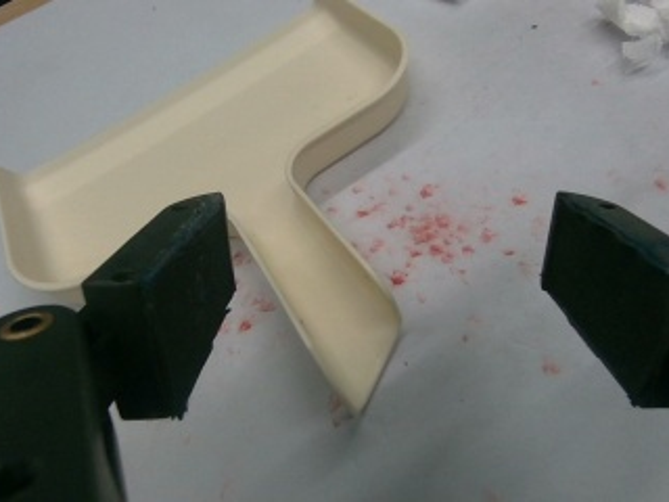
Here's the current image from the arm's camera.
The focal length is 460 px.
Prompt: Can you tell me whether the point at [172, 356] or the point at [546, 377] is closer to the camera?
Response: The point at [172, 356]

Prompt: Length of the straight line joining the point at [314, 82] and the point at [356, 193]? Measure in inches.
Response: About 2.7 in

Prompt: Pick the nearer of the point at [398, 187] and the point at [314, 82].
Response: The point at [398, 187]

Prompt: Which is nearer to us in this shot, the point at [9, 291] or the point at [404, 457]?
Response: The point at [404, 457]

Prompt: Using depth, how far is the point at [404, 457] from the point at [172, 356]? Measure in inches.
Response: About 2.8 in

Prompt: Compute the depth of the point at [356, 193] in camera coordinates. Measure in inches.
Response: About 6.8 in

Prompt: what is distance between the point at [546, 377] and the point at [9, 291]
Measure in inches.
Response: About 7.9 in

